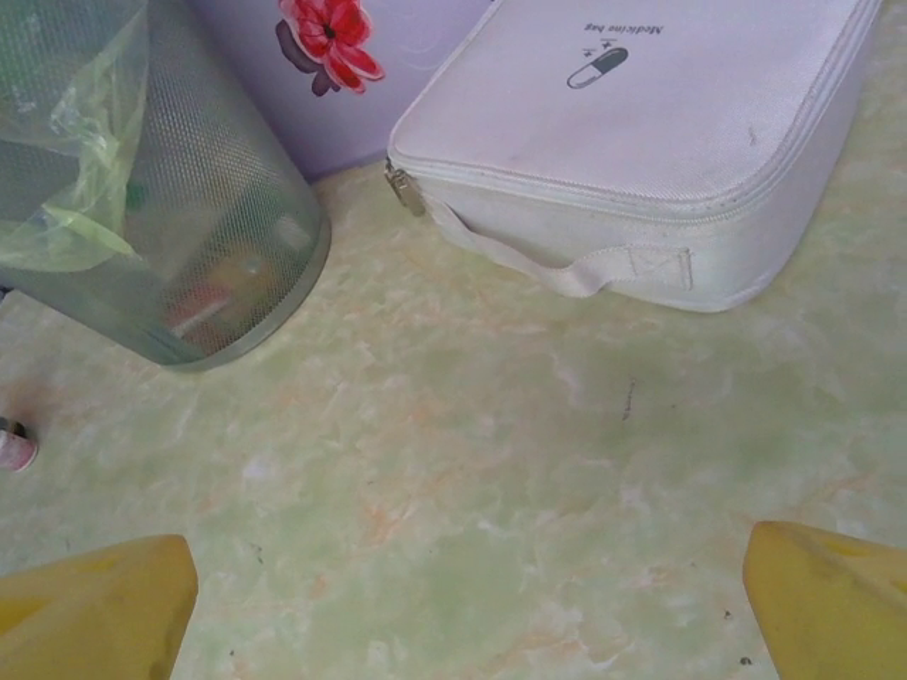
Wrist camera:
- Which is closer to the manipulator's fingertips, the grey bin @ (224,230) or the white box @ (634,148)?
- the white box
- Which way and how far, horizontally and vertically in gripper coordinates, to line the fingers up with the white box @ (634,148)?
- right by 3.5 inches, then up by 1.7 inches
